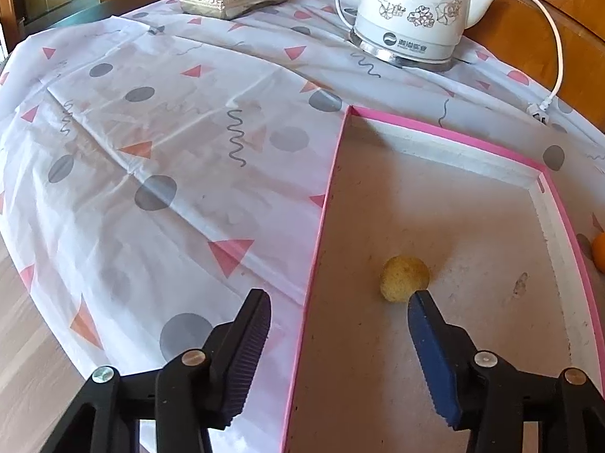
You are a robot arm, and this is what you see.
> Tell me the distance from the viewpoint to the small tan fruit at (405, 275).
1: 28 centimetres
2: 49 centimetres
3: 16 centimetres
3
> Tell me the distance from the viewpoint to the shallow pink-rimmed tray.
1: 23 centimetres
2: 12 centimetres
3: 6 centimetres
2
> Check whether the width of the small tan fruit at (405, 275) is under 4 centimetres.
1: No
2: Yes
2
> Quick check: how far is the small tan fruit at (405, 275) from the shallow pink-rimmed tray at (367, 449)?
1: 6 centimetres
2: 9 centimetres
2
